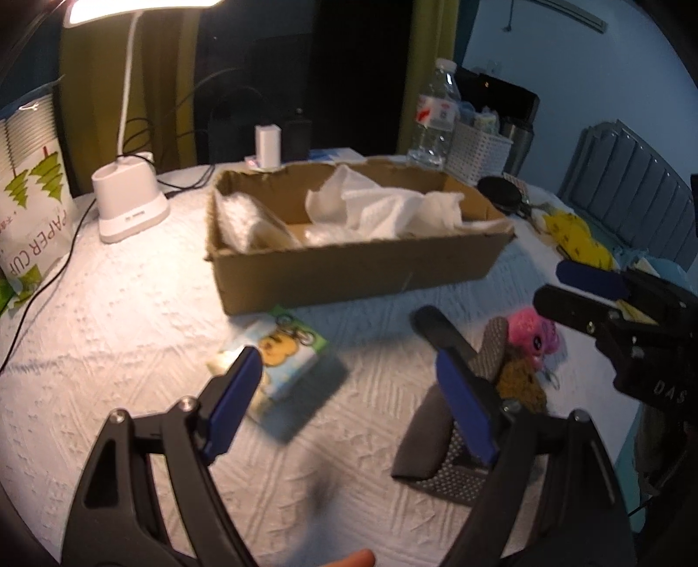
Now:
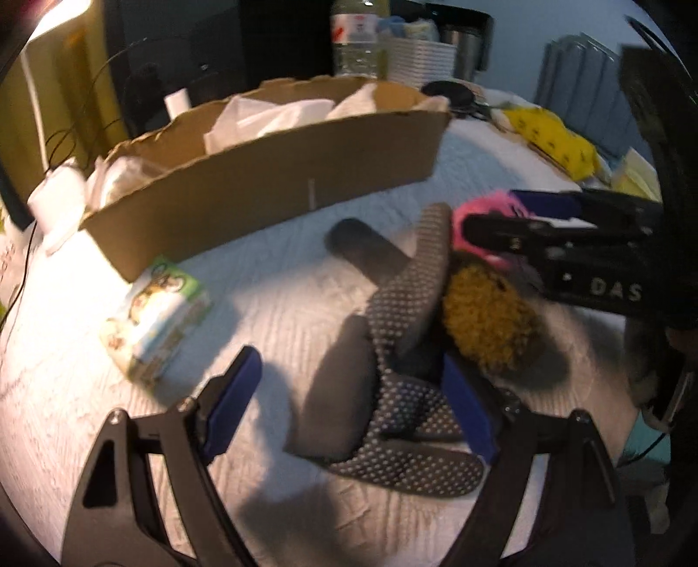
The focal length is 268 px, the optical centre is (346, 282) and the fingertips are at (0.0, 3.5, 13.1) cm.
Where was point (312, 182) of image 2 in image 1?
[410, 275]
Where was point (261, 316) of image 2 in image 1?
[365, 374]
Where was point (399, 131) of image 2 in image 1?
[478, 246]
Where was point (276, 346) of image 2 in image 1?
[378, 399]
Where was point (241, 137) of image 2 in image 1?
[346, 209]
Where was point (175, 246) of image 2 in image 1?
[286, 297]
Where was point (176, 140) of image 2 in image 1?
[281, 186]
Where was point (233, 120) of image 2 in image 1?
[338, 187]
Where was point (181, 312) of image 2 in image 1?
[310, 363]
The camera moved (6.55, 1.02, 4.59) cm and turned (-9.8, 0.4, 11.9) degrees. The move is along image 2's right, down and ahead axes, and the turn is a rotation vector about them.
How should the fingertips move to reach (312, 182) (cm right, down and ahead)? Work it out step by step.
Same point in image 1: (410, 275)
Lens distortion: small
Without the rotation = (410, 275) rotated by (9.8, -0.4, -11.9) degrees = (402, 216)
Parallax in x = 402 − 312 = 90 px
Pixels from centre = 402 − 346 = 56 px
Depth = (focal length × move right − pixels from centre × move ahead) / parallax = (268 × 6.55 − 56 × 4.59) / 90 = (1755.4 − 257.04) / 90 = 1498.36 / 90 = 16.6 cm
Right of the camera ≈ -2.3 cm
Down from the camera ≈ -6.6 cm
Offset = (right, down, depth) − fingertips = (-2.3, -6.6, 16.6) − (0.0, 3.5, 13.1) = (-2.3, -10.1, 3.5) cm
Between the fingers? no
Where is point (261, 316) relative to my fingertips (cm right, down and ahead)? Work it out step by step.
Same point in image 1: (365, 374)
Lens distortion: small
Without the rotation = (365, 374) rotated by (9.8, -0.4, -11.9) degrees = (376, 320)
Parallax in x = 376 − 261 = 115 px
Pixels from centre = 376 − 346 = 30 px
Depth = (focal length × move right − pixels from centre × move ahead) / parallax = (268 × 6.55 − 30 × 4.59) / 115 = (1755.4 − 137.7) / 115 = 1617.7 / 115 = 14.1 cm
Right of the camera ≈ -4.6 cm
Down from the camera ≈ 1.9 cm
Offset = (right, down, depth) − fingertips = (-4.6, 1.9, 14.1) − (0.0, 3.5, 13.1) = (-4.6, -1.6, 1.0) cm
Between the fingers? maybe
